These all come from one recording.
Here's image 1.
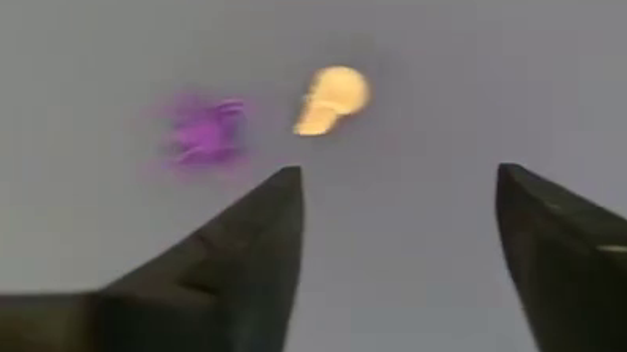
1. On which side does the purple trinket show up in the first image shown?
left
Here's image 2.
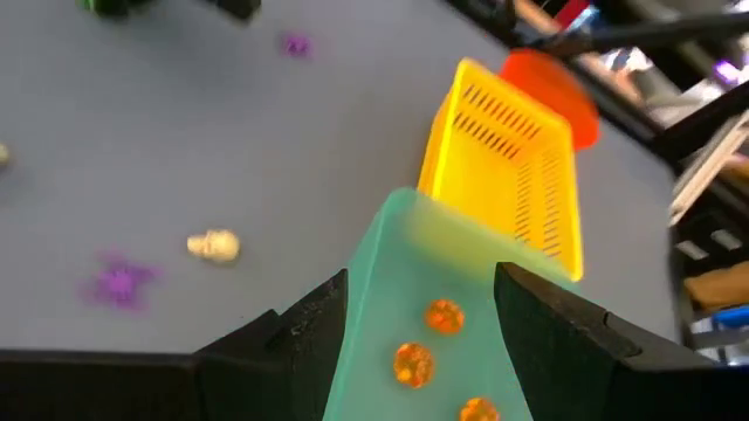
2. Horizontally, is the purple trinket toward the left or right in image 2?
left
